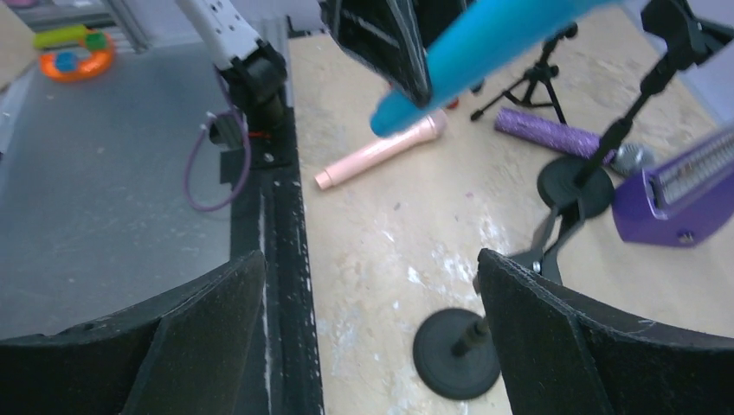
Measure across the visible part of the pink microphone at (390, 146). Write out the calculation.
Real size ≈ 23.1 cm
Opposite edges: (317, 182), (447, 119)
Apparent size = √((447 - 317)² + (182 - 119)²) = 144 px
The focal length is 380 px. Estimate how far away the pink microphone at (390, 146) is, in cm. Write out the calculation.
Distance = focal length · real size / apparent size = 380 · 23.1 / 144 = 61.0 cm
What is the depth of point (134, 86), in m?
0.712
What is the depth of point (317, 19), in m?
0.805
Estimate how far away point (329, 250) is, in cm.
54.3
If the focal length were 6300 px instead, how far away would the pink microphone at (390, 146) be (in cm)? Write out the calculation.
Distance = focal length · real size / apparent size = 6300 · 23.1 / 144 = 1010.6 cm
